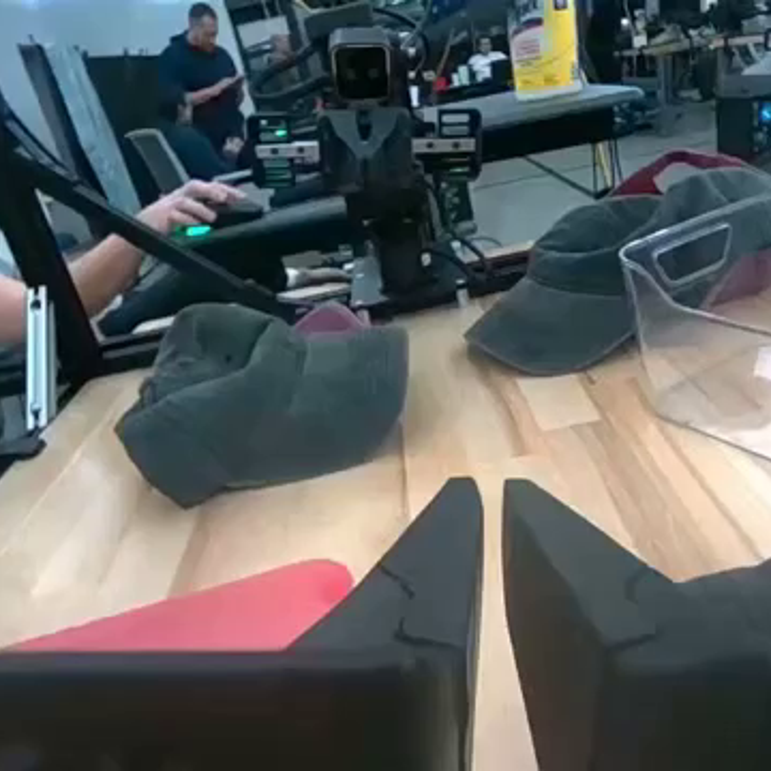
The gripper needs to line up with the fabric at (249, 613); what side-to-side move does that take? Tell me briefly. Probably 8 cm to the left.
Compute the lateral displacement of the grey hat at (268, 407) from the center of the fingertips. Tell me briefly. 12 cm to the left or so.
what's the forward distance to the fabric at (249, 613) from the fingertips along the approach axis
Tell me briefly. Approx. 12 cm.
